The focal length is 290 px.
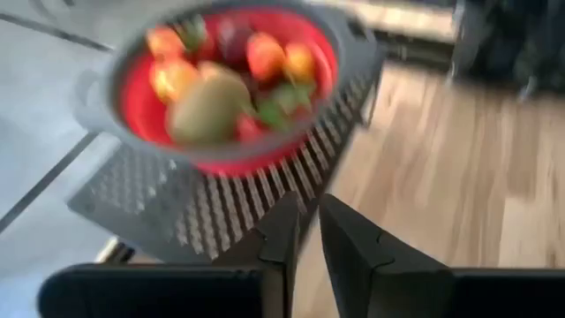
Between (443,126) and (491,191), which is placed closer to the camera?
(491,191)

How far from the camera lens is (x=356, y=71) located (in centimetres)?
20.6

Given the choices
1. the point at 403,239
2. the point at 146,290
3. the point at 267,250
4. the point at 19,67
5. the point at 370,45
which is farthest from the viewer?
the point at 19,67

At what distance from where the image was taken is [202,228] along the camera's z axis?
236 mm

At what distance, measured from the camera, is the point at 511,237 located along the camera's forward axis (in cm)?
33.7

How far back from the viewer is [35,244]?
4.297 feet

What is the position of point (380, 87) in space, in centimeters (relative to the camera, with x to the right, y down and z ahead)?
(16.6, -12.8, 49.0)

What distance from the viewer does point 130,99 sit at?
0.244m

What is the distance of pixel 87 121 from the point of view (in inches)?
8.17

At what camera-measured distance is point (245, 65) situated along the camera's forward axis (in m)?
0.265

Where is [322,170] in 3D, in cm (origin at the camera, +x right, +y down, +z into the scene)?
(3.4, 0.8, 25.5)

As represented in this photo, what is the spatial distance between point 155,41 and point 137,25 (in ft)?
7.970

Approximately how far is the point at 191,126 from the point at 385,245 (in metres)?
0.160

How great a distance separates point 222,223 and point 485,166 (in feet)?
1.199

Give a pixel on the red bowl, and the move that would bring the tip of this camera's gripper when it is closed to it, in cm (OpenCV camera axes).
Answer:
(229, 88), offset (-5.1, -7.2, 10.1)

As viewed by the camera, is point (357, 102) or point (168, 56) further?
point (357, 102)

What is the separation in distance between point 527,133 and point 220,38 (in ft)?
1.460

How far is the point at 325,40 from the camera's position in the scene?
0.812 feet
